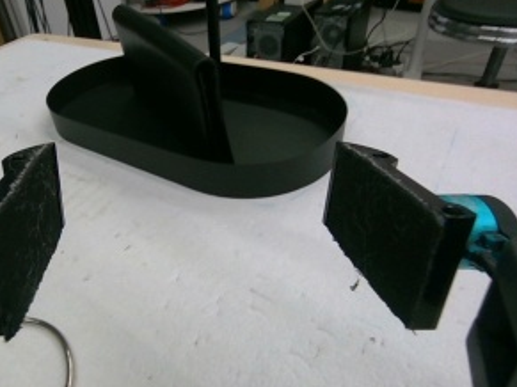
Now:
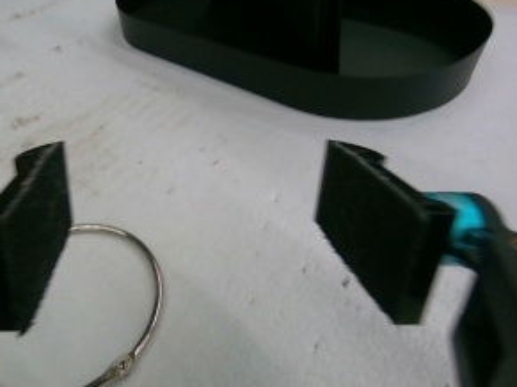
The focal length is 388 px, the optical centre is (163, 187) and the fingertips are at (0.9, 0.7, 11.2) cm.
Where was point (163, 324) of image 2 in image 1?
out of view
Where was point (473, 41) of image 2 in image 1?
[340, 121]
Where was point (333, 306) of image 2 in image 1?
[218, 374]
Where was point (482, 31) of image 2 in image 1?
[343, 113]
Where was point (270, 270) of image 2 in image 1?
[168, 346]
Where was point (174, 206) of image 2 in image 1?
[90, 292]
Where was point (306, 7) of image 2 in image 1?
[196, 109]
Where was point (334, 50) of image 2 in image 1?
[225, 144]
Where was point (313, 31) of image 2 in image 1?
[205, 127]
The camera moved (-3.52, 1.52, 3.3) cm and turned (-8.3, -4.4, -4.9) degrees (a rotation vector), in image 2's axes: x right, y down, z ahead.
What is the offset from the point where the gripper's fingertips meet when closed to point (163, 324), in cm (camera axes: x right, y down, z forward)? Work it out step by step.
In image 1: out of view, so can't triangulate
Estimated depth ~ 15.9 cm
Right of the camera = (x - centre x) * depth / focal length = (163 - 163) * 15.9 / 388 = 0.0 cm
Down from the camera = (y - centre y) * depth / focal length = (324 - 187) * 15.9 / 388 = 5.6 cm
From the fingertips = (right, down, depth) - fingertips = (0.0, 5.6, 15.9) - (0.9, 0.7, 11.2) = (-0.9, 4.9, 4.7) cm
If I closed now, would that point be between the fingertips? no
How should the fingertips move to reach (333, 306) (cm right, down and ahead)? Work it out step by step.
In image 1: (218, 374)
Lens distortion: small
With the camera's turn undone = (218, 374) rotated by (8.3, 4.4, 4.9) degrees = (232, 316)
Shift in x = 232 - 333 = -101 px
Pixels from centre = 232 - 163 = 69 px
Depth = (focal length * move right - pixels from centre * move ahead) / shift = (388 * (-3.52) - 69 * 3.3) / (-101) = (-1365.76 - 227.7) / (-101) = -1593.46 / (-101) = 15.8 cm
Right of the camera = (x - centre x) * depth / focal length = (333 - 163) * 15.8 / 388 = 6.9 cm
Down from the camera = (y - centre y) * depth / focal length = (306 - 187) * 15.8 / 388 = 4.8 cm
From the fingertips = (right, down, depth) - fingertips = (6.9, 4.8, 15.8) - (0.9, 0.7, 11.2) = (6.0, 4.1, 4.6) cm
If I closed now, would that point be between the fingertips? no
